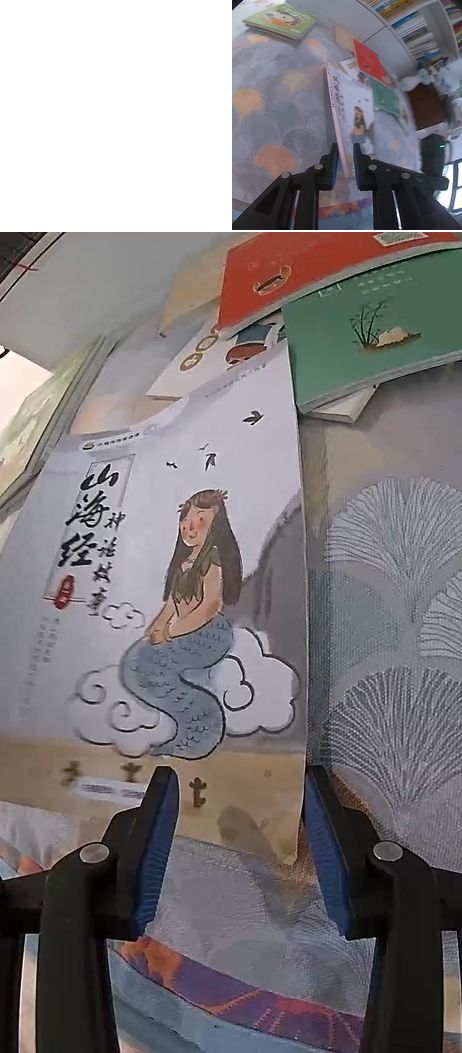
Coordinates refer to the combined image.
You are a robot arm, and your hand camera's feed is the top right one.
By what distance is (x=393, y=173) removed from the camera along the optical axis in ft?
0.219

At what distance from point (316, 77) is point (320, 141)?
109 millimetres

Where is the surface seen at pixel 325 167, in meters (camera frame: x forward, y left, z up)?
(0.076, 0.017, -0.041)

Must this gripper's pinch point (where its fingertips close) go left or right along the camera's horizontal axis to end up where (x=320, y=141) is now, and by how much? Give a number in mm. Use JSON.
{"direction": "left", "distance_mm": 34}

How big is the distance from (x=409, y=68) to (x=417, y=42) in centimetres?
20.0

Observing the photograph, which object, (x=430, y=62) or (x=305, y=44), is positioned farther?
(x=430, y=62)

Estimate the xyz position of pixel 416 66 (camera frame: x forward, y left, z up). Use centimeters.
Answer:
(57.5, -46.6, 33.1)

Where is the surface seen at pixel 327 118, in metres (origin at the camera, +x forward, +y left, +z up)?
(0.168, 0.031, -0.005)

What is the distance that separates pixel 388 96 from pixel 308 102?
26.8 centimetres

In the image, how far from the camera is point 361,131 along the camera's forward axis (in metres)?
0.209

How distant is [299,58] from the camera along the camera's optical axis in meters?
0.167

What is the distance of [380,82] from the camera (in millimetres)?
329

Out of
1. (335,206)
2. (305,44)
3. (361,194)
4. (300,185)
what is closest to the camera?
(300,185)

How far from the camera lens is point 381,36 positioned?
1.459 feet

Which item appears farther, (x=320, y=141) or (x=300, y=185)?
(x=320, y=141)

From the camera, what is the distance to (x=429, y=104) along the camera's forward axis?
1.911ft

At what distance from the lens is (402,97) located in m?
0.511

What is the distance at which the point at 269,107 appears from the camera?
112mm

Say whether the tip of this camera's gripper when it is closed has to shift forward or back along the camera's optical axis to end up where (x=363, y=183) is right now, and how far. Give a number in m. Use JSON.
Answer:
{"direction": "back", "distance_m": 0.065}

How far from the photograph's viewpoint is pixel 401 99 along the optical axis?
0.479m

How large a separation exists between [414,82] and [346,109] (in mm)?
602

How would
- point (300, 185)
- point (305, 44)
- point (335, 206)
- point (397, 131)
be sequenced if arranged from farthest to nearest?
point (397, 131), point (305, 44), point (335, 206), point (300, 185)

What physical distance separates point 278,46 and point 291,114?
0.136 m

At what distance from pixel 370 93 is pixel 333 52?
142mm

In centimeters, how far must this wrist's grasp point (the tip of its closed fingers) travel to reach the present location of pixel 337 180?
6.0

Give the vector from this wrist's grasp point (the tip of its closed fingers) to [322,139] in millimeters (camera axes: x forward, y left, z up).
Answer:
(20, 32, 3)

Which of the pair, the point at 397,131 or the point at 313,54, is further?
the point at 397,131
